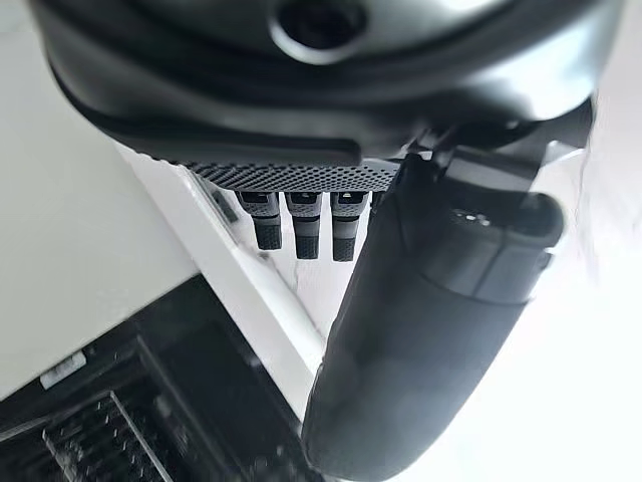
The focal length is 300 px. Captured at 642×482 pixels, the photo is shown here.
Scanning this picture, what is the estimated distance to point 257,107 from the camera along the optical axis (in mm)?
51

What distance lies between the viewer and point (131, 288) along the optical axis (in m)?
0.352

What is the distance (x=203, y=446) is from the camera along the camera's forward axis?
0.350 meters

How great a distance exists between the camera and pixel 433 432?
8.0cm

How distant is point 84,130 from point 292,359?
35.9cm

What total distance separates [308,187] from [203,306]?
301mm

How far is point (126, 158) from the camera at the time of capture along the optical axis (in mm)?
355

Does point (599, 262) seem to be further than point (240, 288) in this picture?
Yes

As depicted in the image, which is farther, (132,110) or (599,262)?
(599,262)

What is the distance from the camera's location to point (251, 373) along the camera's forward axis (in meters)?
0.352

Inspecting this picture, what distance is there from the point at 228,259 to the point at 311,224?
0.185m

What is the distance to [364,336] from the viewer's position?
0.236ft

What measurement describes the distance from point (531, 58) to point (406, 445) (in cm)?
8.7

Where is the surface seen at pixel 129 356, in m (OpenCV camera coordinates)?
(-0.237, 0.119, 0.352)

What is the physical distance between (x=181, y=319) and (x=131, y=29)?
0.361 m

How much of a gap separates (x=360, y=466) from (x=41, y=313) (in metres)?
0.430

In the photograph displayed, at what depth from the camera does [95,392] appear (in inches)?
13.70

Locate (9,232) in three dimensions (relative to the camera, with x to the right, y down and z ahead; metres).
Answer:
(-0.378, -0.024, 0.348)

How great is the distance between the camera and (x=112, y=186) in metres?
0.355

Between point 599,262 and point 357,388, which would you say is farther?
point 599,262

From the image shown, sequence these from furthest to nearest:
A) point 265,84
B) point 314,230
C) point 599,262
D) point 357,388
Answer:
point 599,262, point 314,230, point 357,388, point 265,84

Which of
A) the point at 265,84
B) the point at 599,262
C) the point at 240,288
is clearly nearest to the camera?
the point at 265,84

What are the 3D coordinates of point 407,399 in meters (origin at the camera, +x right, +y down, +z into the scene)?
(0.017, 0.035, 0.073)
